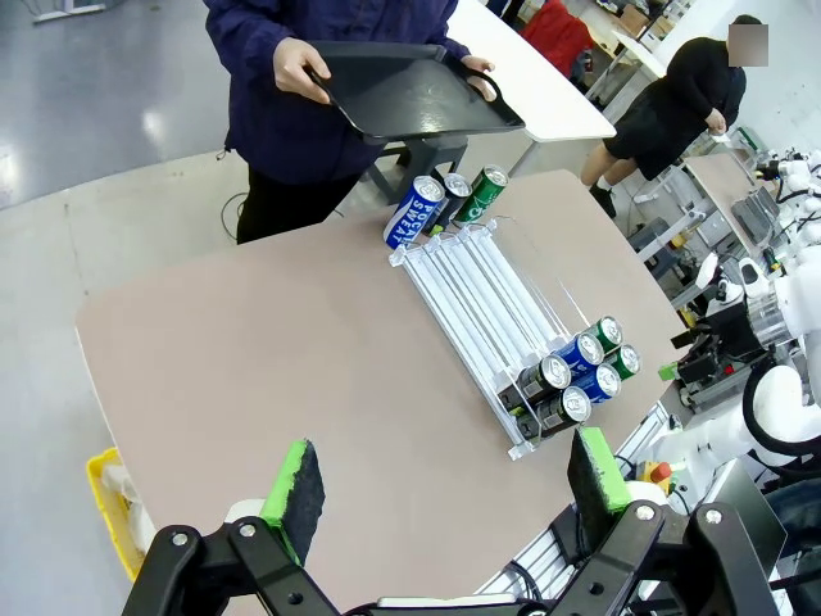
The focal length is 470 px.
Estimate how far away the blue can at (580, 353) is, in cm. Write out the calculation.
Physical size ≈ 5.3 cm
Edge pixels: (571, 340), (593, 369)
Size in the image = √((593 - 571)² + (369 - 340)²) = 36 px
Depth = focal length · physical size / size in the image = 470 · 5.3 / 36 = 69.2 cm
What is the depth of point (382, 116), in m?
0.64
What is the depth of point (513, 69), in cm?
139.5
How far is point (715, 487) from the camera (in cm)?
97.5
